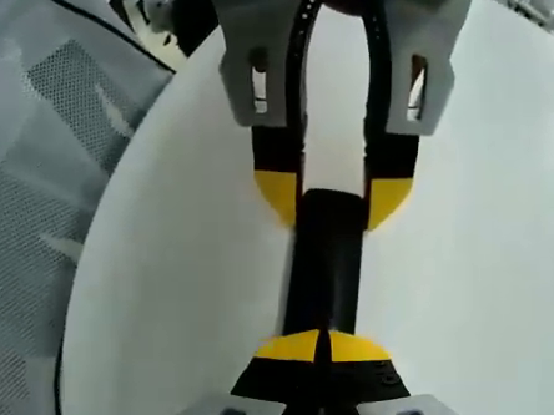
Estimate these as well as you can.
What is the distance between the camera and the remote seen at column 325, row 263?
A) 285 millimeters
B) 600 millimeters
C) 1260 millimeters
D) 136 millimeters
D

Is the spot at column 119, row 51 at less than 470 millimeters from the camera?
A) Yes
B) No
A

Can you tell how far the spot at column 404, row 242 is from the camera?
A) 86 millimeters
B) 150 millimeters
B

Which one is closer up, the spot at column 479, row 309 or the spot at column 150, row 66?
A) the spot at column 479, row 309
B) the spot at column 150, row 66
A

